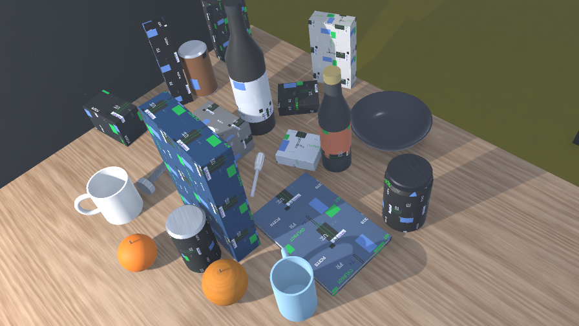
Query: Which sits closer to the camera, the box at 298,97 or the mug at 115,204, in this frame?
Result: The mug, by the look of it.
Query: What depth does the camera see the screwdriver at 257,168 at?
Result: Maybe 37.8 inches.
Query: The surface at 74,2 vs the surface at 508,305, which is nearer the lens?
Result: Closer: the surface at 508,305
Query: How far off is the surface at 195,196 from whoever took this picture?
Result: Roughly 31.1 inches.
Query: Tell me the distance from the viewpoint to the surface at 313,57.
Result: The surface at 313,57 sits about 42.5 inches away.
